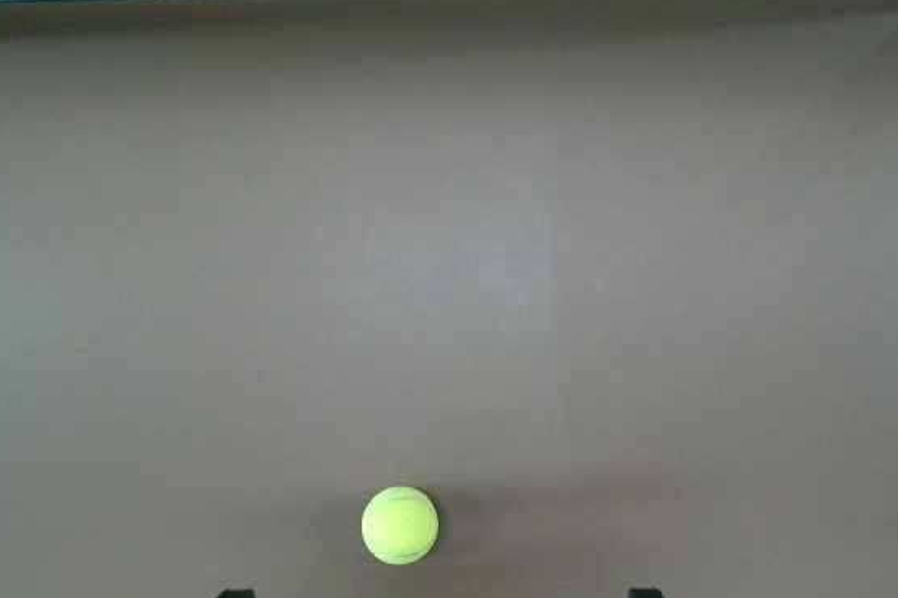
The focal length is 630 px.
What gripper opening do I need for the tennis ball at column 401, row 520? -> 6.2 cm
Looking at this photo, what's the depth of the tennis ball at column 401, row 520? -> 52.2 cm
